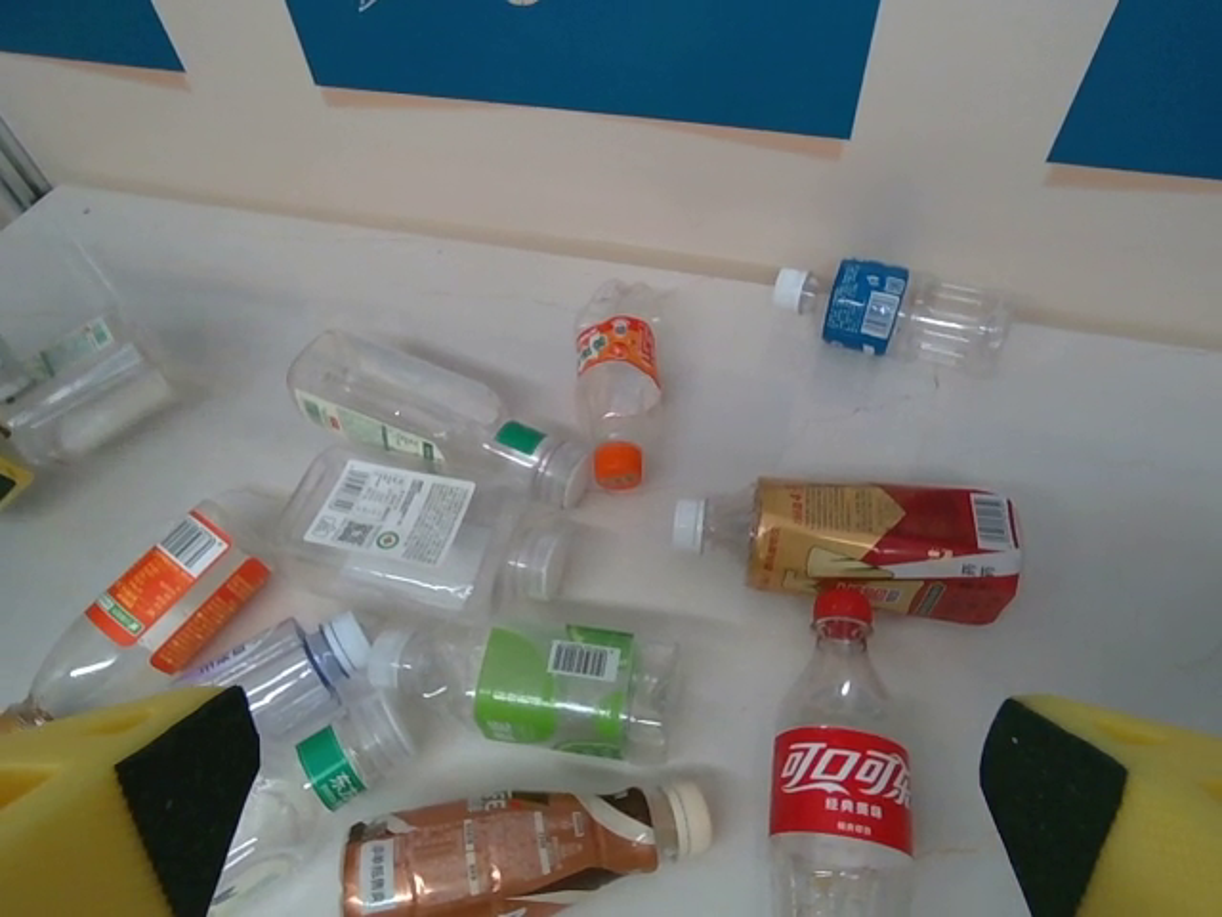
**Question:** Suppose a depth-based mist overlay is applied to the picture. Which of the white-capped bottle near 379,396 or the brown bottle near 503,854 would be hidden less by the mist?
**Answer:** the brown bottle

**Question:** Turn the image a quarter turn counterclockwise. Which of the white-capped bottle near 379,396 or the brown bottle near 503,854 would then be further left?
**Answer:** the white-capped bottle

